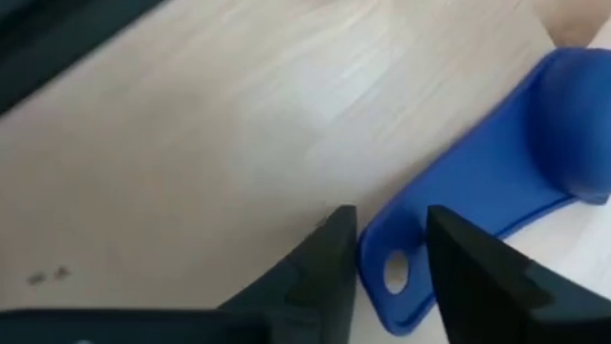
[request] How far is the spot at pixel (x=509, y=89) located from the spot at pixel (x=572, y=220)? Give it in m. A rough figure will do. Leave out the unit.
[reply] 0.05
[request] Distance of the spot at pixel (x=575, y=250) from the lens? Give it in m. A rough figure will do. Leave out the unit.
[reply] 0.13
[request] Please report the distance between the lens and the spot at pixel (x=210, y=97). Give it in m. A rough figure will do. Leave out the unit.
[reply] 0.08
[request] depth of the spot at pixel (x=206, y=96)
Give it in m. A rough figure will do. Leave out the unit.
[reply] 0.08
[request] What depth does the camera see the spot at pixel (x=219, y=179) at? Give it in m. A rough figure will do. Leave out the unit.
[reply] 0.08
[request] In this picture, how far from the camera is the spot at pixel (x=572, y=220)? Give it in m. A rough figure will do. Leave out the unit.
[reply] 0.13
